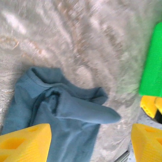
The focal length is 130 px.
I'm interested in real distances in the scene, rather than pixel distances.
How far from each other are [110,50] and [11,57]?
235 mm

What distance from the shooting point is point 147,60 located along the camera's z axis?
0.519 m

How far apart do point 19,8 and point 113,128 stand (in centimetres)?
46.6

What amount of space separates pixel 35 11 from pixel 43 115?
15.1 cm

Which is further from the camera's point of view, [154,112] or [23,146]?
[154,112]

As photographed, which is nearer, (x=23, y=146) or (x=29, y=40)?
(x=23, y=146)

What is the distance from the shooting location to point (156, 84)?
48.5 cm

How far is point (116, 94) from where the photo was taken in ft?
1.413

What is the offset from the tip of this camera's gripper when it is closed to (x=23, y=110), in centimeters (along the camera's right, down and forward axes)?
(-9.2, 0.9, 10.8)

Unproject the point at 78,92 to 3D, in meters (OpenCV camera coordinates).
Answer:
(-0.005, 0.024, 0.290)

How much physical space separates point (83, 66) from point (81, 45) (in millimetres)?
46

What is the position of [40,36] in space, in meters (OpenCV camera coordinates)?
(-0.059, -0.065, 0.199)

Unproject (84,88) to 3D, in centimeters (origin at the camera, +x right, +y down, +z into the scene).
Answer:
(0.8, 1.8, 30.4)

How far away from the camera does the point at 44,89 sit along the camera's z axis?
0.672 feet

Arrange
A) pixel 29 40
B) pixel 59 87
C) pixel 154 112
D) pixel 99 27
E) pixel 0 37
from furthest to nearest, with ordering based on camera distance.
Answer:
1. pixel 154 112
2. pixel 99 27
3. pixel 59 87
4. pixel 29 40
5. pixel 0 37

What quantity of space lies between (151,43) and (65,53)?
415 mm

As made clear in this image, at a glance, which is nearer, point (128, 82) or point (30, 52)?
point (30, 52)

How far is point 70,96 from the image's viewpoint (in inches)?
8.52

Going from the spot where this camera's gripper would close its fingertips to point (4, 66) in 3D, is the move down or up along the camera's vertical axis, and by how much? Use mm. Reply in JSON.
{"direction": "up", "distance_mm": 54}

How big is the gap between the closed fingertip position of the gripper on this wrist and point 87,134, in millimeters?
243

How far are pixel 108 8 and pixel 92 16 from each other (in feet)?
0.176

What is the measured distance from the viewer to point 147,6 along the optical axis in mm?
410

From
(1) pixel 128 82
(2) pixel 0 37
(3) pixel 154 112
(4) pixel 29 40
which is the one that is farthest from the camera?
(1) pixel 128 82

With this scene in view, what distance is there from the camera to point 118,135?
0.555 meters

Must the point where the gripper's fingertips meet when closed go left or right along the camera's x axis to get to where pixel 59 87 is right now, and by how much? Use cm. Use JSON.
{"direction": "left", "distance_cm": 4.1}

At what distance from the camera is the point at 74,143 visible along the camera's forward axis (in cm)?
28.5

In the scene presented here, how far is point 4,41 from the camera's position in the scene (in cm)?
16.9
